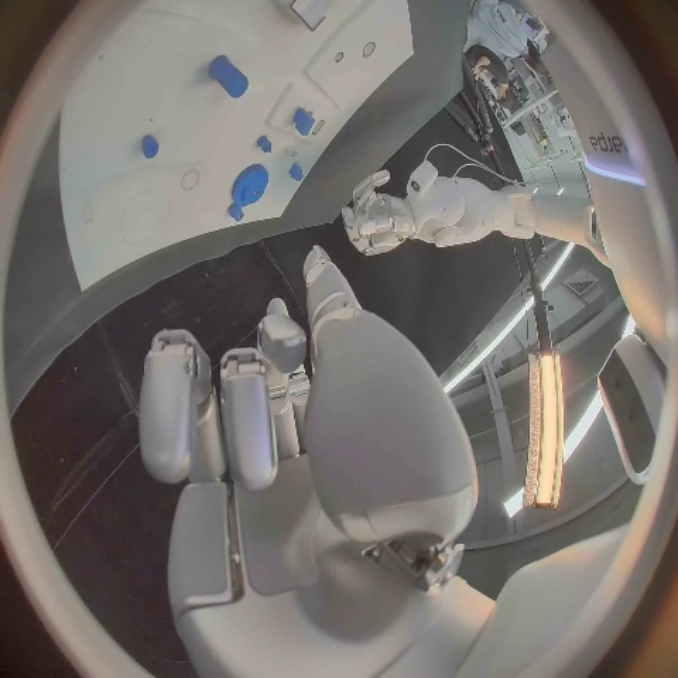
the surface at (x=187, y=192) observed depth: 0.162 meters.
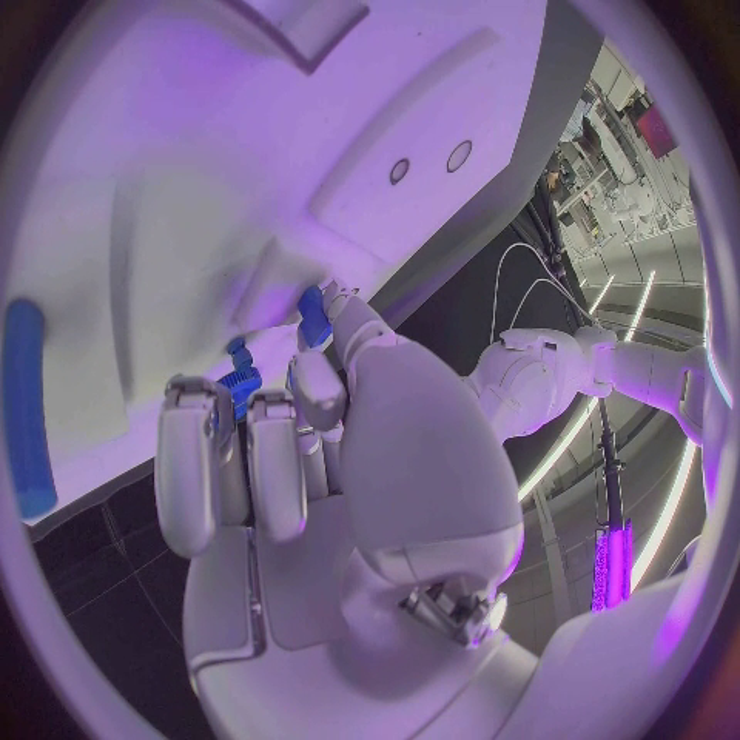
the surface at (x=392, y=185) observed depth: 0.090 meters.
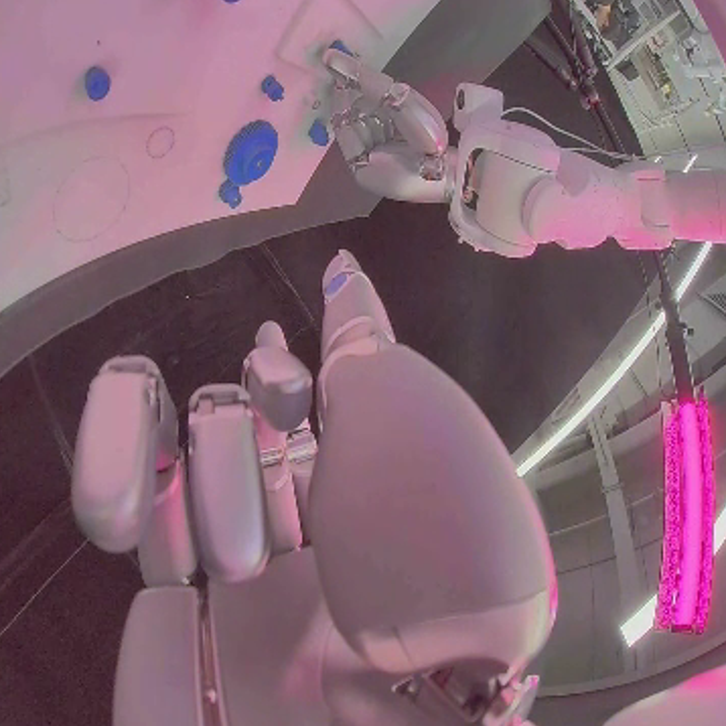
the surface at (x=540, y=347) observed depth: 1.042 meters.
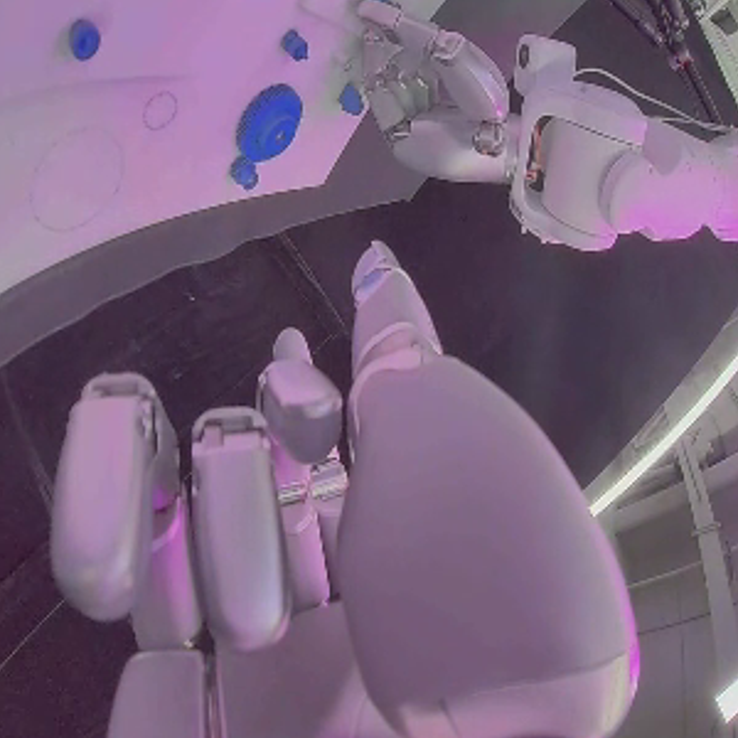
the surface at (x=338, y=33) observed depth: 0.223 meters.
